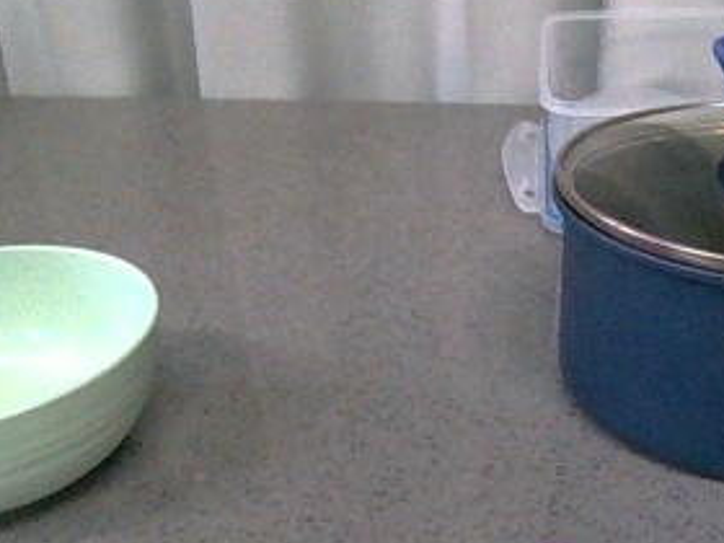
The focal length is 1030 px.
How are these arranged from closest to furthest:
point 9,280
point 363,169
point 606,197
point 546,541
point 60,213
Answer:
point 546,541, point 606,197, point 9,280, point 60,213, point 363,169

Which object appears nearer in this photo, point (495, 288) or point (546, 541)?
point (546, 541)

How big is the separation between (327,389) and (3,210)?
0.29 metres

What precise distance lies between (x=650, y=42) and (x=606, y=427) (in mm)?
422

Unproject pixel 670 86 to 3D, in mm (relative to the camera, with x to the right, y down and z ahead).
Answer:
(223, -133, 734)

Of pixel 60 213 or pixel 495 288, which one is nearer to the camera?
pixel 495 288

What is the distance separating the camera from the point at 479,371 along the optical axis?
1.426ft

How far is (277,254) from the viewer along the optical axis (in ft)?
1.82

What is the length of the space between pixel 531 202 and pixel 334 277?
0.14 meters

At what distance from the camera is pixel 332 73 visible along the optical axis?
0.81m

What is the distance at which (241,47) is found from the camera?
0.80 m

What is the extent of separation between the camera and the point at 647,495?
350mm

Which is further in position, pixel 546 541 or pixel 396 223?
pixel 396 223

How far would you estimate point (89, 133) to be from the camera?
29.63 inches

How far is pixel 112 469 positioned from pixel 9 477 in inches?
2.26

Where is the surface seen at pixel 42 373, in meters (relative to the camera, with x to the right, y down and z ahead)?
(-0.128, 0.042, 0.433)

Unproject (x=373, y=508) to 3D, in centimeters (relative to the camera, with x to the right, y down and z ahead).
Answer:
(0.4, 8.3, 35.6)

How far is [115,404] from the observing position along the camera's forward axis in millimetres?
350

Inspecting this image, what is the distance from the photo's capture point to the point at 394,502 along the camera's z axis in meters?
0.36

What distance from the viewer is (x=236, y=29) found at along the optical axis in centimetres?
79.5

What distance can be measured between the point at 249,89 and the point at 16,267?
1.342 ft

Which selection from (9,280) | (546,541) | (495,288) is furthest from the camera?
(495,288)

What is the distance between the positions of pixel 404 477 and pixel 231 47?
1.656ft
